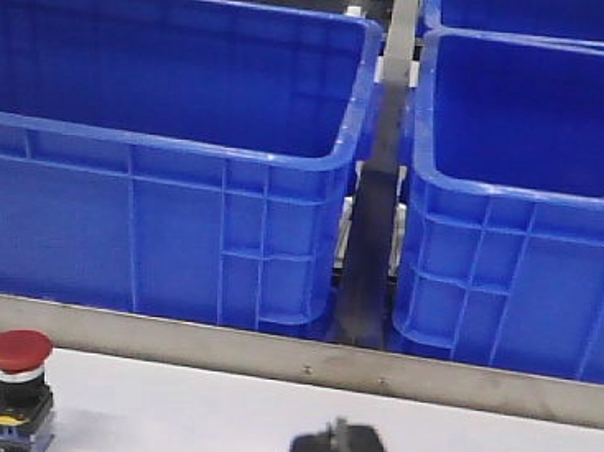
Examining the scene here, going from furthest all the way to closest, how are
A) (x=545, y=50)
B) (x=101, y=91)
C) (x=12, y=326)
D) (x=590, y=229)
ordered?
(x=101, y=91), (x=545, y=50), (x=12, y=326), (x=590, y=229)

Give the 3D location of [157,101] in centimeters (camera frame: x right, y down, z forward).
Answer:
(-14.7, -12.7, 83.8)

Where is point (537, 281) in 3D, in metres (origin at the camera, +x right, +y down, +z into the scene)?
(0.158, 0.037, 0.539)

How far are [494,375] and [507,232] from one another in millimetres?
117

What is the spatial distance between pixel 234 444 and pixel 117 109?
1.446 feet

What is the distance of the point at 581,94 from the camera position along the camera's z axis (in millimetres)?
768

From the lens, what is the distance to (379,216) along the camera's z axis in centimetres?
74.8

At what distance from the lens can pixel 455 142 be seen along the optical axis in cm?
81.2

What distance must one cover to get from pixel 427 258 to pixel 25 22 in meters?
0.503

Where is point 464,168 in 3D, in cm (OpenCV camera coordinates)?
(16.6, -5.8, 82.5)

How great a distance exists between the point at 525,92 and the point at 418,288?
30.4 centimetres

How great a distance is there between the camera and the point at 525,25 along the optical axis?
1.038m

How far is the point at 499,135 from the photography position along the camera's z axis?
31.58 inches

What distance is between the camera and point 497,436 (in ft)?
1.830

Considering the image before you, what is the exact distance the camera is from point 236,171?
1.737ft

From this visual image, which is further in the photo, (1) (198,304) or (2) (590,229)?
(1) (198,304)

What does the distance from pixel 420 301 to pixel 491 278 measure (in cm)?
5.3

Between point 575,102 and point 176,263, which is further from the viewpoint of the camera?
point 575,102

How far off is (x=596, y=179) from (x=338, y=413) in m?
0.402

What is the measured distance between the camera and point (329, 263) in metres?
0.592

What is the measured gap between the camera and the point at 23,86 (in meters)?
0.852

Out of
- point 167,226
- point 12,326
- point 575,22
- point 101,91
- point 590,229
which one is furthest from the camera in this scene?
point 575,22

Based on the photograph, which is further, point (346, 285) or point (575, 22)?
point (575, 22)
